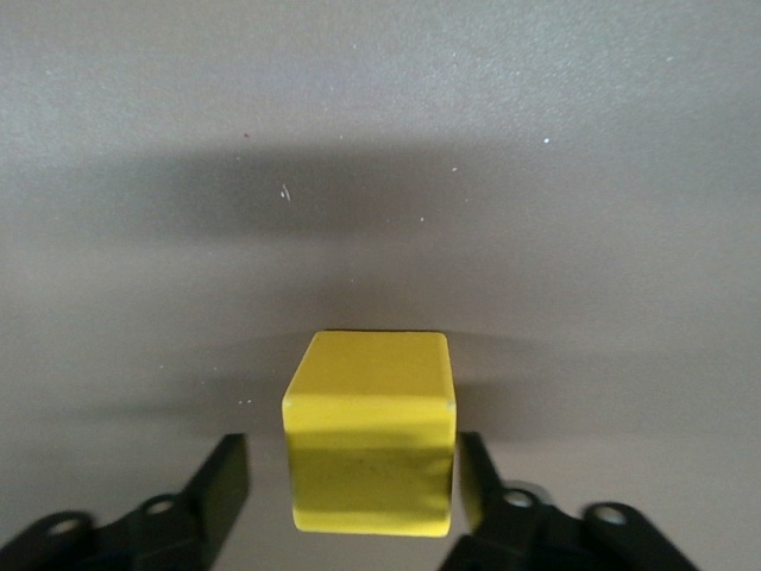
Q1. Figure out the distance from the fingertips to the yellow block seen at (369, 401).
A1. 3.7 cm

